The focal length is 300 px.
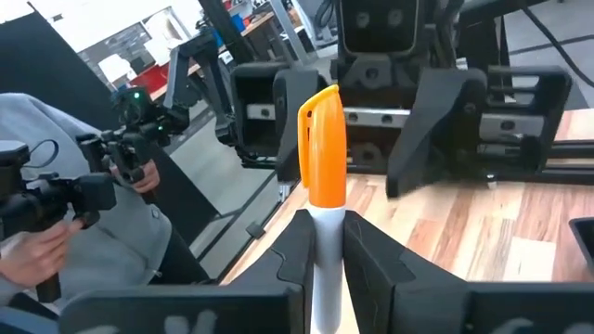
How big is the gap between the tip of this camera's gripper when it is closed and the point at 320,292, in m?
0.025

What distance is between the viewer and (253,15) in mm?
4015

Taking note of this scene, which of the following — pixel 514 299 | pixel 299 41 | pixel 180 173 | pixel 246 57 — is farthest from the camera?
pixel 299 41

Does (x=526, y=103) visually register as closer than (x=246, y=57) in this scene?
Yes

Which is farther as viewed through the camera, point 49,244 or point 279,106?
point 49,244

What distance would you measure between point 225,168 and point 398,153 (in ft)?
10.266

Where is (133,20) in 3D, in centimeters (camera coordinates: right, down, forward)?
(-193.8, -173.7, 351.4)

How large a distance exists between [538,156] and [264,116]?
15.7 centimetres

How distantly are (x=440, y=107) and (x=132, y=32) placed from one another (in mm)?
4210

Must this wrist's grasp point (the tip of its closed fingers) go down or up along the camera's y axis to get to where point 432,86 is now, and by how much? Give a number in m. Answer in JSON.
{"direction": "up", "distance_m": 0.058}

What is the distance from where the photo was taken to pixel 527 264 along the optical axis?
360 millimetres

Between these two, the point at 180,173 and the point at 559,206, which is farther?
the point at 180,173

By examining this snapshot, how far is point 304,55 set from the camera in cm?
456.3

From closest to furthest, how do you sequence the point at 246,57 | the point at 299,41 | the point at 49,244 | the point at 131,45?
the point at 49,244 → the point at 246,57 → the point at 131,45 → the point at 299,41

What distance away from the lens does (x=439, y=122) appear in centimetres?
13.5

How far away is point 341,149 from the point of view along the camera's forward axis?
3.76 inches

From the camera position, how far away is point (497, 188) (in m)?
0.462

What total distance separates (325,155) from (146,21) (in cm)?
432.1

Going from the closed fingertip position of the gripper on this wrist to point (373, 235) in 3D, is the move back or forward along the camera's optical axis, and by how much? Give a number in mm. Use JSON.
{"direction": "back", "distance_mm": 26}

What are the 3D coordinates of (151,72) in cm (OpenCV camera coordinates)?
(-141.8, -92.7, 290.9)

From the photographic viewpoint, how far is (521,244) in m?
0.383

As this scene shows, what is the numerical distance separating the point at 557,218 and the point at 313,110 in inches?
17.60

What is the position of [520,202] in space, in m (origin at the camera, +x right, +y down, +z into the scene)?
(0.318, 0.049, 0.427)

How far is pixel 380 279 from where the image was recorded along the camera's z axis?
6.5 cm

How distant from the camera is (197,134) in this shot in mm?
3956

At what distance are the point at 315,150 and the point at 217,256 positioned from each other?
2112mm

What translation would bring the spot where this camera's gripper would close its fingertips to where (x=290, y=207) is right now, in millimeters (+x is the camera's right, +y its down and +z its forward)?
(-26, 70, 573)
